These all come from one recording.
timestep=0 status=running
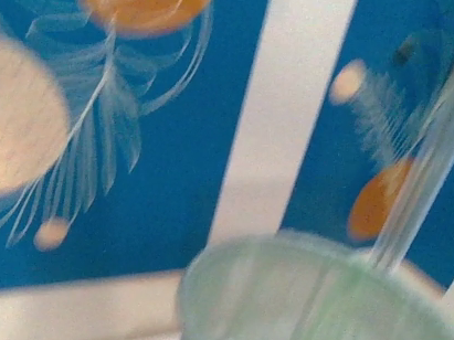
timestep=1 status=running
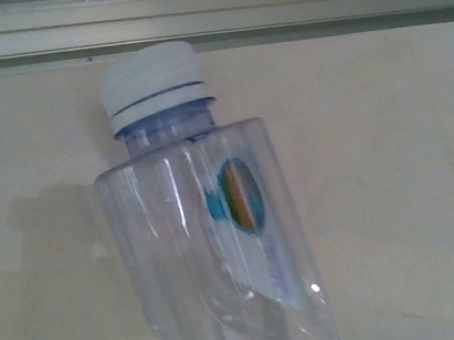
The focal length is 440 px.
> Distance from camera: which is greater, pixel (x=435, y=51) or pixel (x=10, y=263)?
Pixel (x=435, y=51)
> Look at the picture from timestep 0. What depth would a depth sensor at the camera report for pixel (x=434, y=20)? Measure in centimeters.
65 centimeters
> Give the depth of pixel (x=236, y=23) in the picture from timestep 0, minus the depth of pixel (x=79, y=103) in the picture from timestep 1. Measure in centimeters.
36 centimeters
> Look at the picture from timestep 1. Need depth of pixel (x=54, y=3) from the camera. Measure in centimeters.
16 centimeters
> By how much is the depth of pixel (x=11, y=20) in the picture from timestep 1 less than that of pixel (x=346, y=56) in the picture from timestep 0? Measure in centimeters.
45 centimeters
